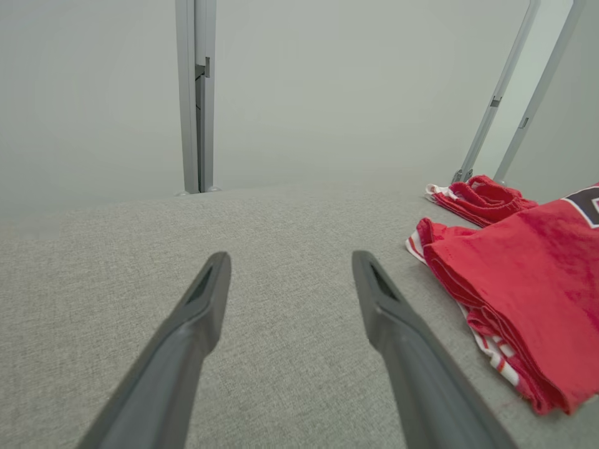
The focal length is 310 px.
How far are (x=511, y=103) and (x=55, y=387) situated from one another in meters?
1.34

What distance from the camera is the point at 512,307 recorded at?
215 millimetres

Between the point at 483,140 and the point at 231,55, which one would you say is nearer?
the point at 231,55

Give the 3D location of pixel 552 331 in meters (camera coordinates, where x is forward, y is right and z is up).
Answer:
(0.207, 0.179, -0.076)

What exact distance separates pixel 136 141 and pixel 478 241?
0.58 metres

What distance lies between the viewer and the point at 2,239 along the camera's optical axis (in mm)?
249

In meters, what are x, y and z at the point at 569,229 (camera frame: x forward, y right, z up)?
(0.251, 0.229, -0.004)

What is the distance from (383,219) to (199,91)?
0.46 metres

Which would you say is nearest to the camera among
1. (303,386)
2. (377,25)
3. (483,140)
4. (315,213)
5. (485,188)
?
(303,386)

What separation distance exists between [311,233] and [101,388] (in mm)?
214

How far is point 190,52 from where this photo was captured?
561 mm

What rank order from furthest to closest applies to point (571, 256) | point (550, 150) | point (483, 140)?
point (483, 140), point (550, 150), point (571, 256)

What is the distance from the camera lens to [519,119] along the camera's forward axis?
1023mm

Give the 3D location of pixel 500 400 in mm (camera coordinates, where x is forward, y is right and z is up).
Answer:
(184, 127, -111)

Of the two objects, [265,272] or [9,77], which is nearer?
[265,272]

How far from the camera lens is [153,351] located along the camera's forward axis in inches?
2.53

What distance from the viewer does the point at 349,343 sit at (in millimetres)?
199

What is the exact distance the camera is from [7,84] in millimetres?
443

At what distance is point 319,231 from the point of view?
32.2cm

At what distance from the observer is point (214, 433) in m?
0.14

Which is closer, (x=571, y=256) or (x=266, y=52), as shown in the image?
(x=571, y=256)

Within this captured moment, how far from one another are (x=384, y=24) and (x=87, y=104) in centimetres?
65.6

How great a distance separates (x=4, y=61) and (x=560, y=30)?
1310 millimetres
